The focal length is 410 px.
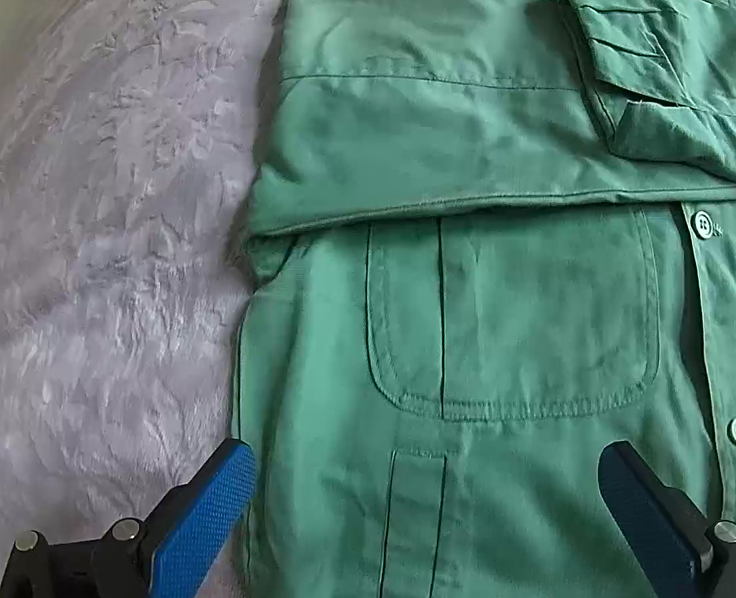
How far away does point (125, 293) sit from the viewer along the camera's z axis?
233 millimetres

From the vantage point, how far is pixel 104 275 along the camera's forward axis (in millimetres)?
240

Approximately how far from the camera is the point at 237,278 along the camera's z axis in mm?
217

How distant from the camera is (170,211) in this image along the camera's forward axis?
236 millimetres

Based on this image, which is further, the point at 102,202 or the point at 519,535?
the point at 102,202

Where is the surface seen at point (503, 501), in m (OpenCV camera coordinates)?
(0.056, 0.087, 0.155)

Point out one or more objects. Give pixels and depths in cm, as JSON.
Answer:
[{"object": "green jacket", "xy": [553, 335], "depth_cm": 16.9}]

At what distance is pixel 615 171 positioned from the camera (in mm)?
175

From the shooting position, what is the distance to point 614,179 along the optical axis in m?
0.175

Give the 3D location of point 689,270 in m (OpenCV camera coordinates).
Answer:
(0.159, -0.017, 0.161)

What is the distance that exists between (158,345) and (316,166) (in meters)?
0.134

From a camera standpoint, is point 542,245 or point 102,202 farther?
point 102,202

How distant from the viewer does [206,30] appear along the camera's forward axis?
25.8 centimetres

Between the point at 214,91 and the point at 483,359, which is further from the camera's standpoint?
the point at 214,91

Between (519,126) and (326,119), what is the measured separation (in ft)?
0.338

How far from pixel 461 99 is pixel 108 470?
30.1cm

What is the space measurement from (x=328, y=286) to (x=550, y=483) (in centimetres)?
13.8

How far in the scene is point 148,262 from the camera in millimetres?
233
